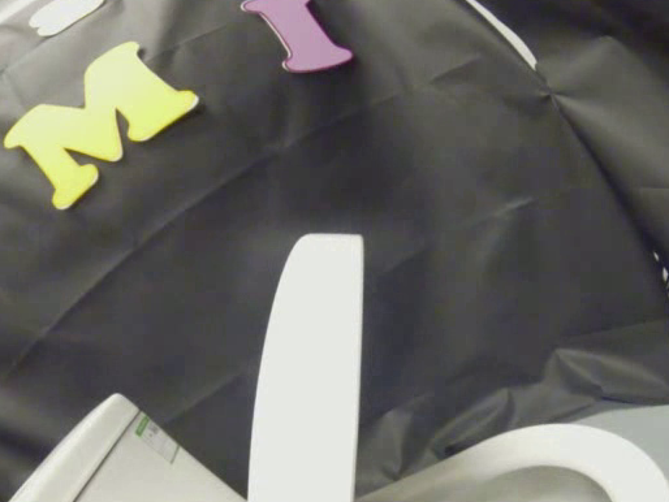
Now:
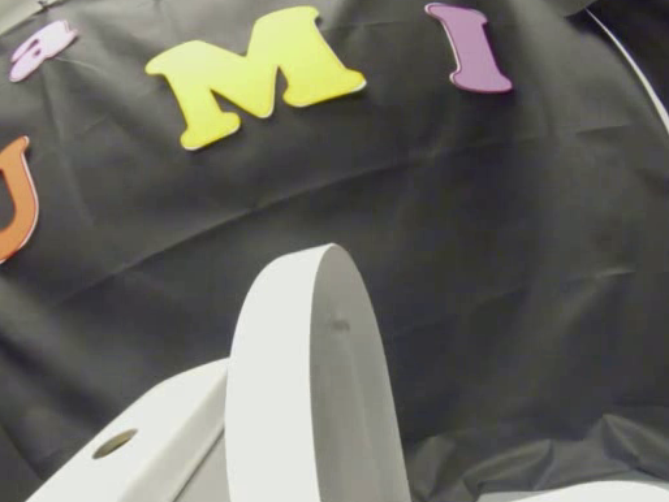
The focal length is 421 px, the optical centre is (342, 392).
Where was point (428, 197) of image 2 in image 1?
[295, 186]
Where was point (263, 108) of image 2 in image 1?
[113, 152]
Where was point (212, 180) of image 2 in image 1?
[93, 229]
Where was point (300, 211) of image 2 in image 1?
[179, 235]
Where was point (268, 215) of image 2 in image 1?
[152, 247]
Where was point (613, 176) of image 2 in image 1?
[480, 111]
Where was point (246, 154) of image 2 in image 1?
[114, 197]
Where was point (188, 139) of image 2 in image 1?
[59, 200]
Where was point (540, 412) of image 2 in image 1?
[487, 364]
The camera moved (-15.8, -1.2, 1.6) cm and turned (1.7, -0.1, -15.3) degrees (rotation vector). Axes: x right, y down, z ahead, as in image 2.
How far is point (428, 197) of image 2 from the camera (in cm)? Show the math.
Match in image 1: (295, 186)
Lens distortion: too large to triangulate
Estimated depth ≈ 83.6 cm
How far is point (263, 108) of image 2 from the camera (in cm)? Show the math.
Match in image 1: (113, 152)
Lens distortion: too large to triangulate
Estimated depth ≈ 67.9 cm
